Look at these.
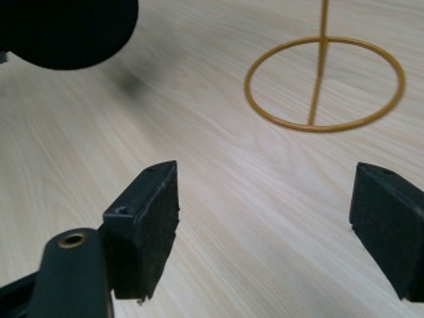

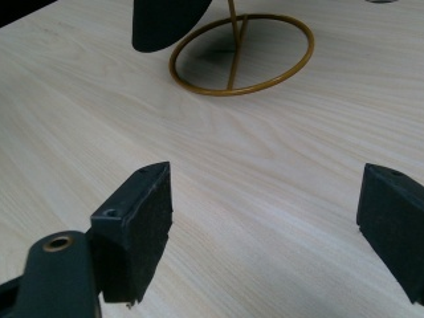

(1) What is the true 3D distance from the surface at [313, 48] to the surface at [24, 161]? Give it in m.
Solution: 0.302
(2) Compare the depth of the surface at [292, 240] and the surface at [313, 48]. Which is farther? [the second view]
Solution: surface at [313, 48]
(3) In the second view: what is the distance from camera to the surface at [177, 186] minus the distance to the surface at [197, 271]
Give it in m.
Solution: 0.046
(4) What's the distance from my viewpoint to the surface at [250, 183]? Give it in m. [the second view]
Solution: 0.204
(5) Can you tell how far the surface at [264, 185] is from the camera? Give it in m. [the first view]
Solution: 0.231
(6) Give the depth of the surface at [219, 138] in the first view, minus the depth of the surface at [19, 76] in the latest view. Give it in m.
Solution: -0.133
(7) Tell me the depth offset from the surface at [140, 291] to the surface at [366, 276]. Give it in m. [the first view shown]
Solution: 0.098
